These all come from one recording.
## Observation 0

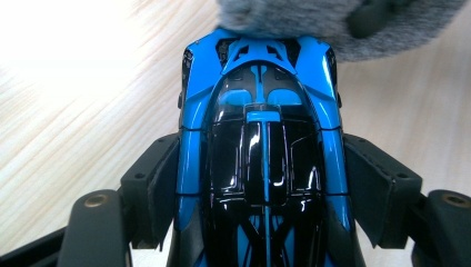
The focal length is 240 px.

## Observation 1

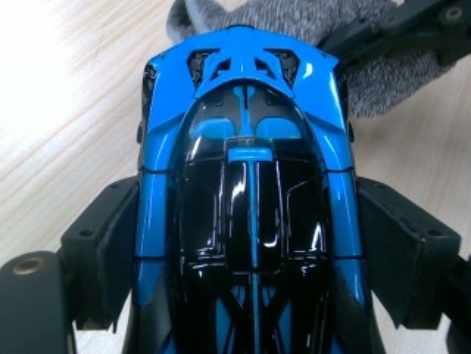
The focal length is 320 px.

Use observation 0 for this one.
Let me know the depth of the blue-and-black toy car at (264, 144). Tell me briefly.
Its depth is about 7.3 cm.

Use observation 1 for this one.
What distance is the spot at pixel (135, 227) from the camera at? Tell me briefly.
Estimated at 8.1 cm.

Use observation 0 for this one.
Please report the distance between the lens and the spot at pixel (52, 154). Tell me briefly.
16.9 cm or so.

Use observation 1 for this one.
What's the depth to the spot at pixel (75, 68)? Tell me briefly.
The spot at pixel (75, 68) sits about 24.0 cm away.

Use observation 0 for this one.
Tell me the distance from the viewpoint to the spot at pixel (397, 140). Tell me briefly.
Approximately 18.3 cm.

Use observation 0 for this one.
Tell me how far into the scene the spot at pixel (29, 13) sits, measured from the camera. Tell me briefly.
Its depth is about 23.1 cm.

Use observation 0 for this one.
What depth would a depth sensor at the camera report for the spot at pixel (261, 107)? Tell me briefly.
8.1 cm.

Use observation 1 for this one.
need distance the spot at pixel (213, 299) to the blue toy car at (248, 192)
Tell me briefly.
Roughly 2.6 cm.

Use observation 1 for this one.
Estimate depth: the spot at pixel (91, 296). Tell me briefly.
The spot at pixel (91, 296) sits about 6.4 cm away.

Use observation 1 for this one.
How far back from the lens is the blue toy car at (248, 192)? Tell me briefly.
7.7 cm, roughly.

